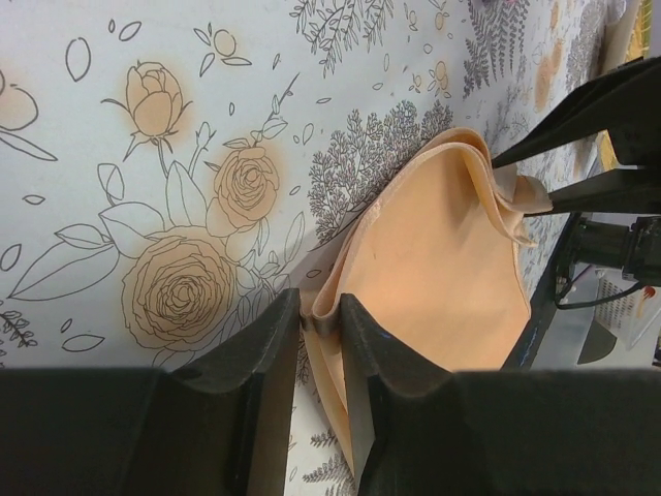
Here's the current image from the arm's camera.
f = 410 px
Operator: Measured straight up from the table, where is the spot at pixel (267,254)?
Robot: It's 0.0 cm up.
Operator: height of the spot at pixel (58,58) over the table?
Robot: Its height is 0.0 cm.
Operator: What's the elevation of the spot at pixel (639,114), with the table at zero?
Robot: It's 8.7 cm up.
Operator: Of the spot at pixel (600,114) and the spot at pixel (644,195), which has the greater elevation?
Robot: It's the spot at pixel (644,195).
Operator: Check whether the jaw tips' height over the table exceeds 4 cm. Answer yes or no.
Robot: no
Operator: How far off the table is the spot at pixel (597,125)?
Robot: It's 6.9 cm up.
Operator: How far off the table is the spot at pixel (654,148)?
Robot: Its height is 9.4 cm.
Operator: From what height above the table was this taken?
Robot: It's 11.1 cm up.
